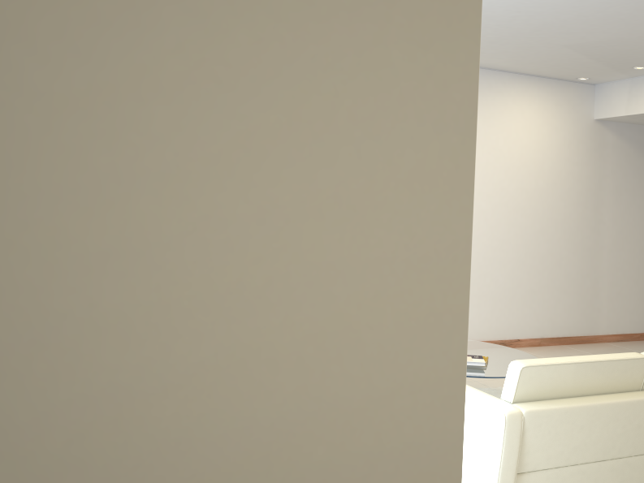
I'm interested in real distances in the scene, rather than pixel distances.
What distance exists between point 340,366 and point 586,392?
8.69 ft

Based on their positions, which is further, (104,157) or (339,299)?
(339,299)

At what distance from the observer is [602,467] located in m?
3.33

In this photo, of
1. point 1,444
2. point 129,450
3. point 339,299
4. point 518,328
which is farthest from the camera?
point 518,328

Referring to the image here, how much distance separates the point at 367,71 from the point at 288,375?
17.0 inches

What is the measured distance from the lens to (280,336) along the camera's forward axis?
38.2 inches

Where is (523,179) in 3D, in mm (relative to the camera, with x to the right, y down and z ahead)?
(2351, -718, 8259)

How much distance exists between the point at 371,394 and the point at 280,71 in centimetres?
47

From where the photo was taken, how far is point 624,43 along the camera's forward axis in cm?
647

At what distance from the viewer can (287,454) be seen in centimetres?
99

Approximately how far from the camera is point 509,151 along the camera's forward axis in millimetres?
8154

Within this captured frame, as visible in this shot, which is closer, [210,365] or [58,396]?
[58,396]

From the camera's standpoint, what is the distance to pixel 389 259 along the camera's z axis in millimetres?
1027

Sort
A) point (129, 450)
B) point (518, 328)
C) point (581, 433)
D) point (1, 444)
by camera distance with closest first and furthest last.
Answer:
1. point (1, 444)
2. point (129, 450)
3. point (581, 433)
4. point (518, 328)

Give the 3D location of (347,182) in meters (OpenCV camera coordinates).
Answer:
(0.04, -0.08, 0.99)

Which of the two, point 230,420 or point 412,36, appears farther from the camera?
point 412,36

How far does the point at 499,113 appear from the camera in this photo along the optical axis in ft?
26.5

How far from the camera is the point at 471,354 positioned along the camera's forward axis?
5864 mm

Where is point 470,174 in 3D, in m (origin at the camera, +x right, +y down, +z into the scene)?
(0.22, -0.10, 1.07)

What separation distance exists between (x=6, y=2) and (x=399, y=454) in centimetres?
78

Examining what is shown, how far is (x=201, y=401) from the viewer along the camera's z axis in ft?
3.07

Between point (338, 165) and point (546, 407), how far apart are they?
8.11 feet

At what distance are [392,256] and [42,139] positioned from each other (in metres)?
0.48
